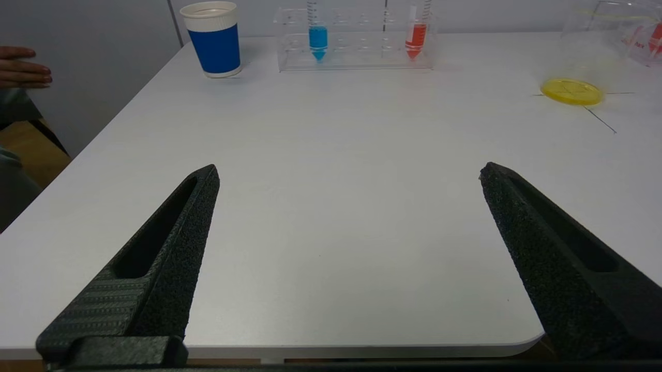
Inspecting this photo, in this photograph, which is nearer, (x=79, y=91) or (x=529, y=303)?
(x=529, y=303)

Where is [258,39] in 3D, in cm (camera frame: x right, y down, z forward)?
(-13.4, -28.0, 64.3)

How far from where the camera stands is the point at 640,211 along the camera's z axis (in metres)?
0.28

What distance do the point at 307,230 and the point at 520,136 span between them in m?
0.27

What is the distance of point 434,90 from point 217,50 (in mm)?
312

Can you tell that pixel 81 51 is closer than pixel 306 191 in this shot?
No

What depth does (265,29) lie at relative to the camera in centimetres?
66.0

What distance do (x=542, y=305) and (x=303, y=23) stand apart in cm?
52.2

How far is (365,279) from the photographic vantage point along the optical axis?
239mm

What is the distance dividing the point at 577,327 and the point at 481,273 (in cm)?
17.8

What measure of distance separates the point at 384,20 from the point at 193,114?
0.41 m

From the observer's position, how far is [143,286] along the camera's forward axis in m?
0.07

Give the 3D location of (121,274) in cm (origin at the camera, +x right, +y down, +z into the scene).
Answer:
(-4.7, 2.1, 7.6)

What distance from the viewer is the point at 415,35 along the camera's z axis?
19.83 inches

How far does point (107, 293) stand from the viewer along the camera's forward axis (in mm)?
69

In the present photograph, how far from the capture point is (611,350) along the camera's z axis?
0.211ft

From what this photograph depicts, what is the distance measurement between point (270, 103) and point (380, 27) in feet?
1.06

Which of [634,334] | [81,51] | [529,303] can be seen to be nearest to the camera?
[634,334]

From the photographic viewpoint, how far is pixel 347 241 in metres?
0.27

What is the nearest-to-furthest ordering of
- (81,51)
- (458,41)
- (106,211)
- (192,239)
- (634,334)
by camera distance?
(634,334) < (192,239) < (106,211) < (458,41) < (81,51)

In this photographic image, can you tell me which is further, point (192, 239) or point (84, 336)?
point (192, 239)

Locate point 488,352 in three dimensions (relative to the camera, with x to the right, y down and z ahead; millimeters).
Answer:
(99, 104, 203)

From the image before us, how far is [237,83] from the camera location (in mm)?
494
